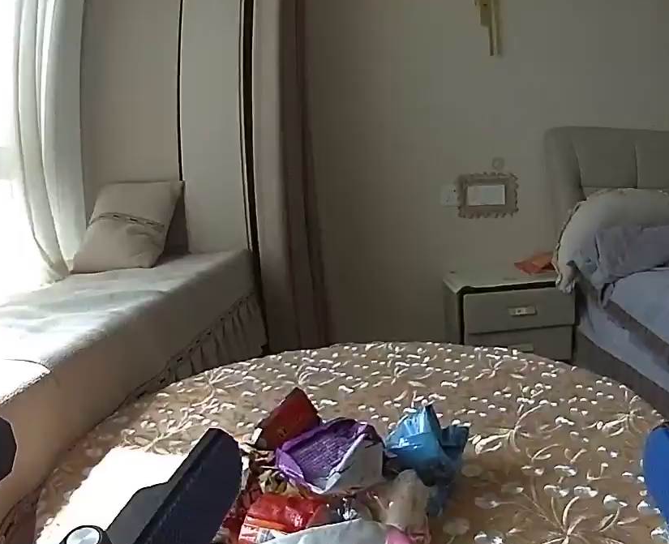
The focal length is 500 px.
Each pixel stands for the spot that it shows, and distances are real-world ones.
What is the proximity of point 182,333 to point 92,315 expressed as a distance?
249mm

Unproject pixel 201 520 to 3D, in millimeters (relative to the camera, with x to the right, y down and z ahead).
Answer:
(-30, 51, 94)

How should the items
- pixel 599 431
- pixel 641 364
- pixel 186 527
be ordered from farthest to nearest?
pixel 641 364, pixel 599 431, pixel 186 527

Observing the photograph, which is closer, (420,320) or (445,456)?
(445,456)

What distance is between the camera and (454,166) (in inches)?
81.84

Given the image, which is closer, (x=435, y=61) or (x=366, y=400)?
(x=366, y=400)

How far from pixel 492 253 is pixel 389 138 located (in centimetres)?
67.8

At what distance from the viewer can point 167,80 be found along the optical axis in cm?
175.2

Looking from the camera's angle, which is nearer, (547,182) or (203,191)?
(203,191)

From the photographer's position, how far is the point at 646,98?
194.8 centimetres

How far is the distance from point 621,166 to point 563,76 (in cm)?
49.2

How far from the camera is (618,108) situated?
6.473 feet

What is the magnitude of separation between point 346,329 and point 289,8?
1.369 metres

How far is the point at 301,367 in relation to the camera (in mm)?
834

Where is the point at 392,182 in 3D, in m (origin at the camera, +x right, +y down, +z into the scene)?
(0.239, -0.384, 2.103)

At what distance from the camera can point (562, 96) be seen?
6.534 feet

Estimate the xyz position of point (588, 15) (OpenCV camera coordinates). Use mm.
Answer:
(1126, -1245, 1914)

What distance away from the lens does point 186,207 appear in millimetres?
1784

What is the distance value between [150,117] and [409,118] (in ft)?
3.527

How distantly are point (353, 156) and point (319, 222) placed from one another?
318 millimetres

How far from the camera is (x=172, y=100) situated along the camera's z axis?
69.40 inches

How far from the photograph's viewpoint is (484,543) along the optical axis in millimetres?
351

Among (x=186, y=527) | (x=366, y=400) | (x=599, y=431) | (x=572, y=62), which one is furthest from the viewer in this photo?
(x=572, y=62)
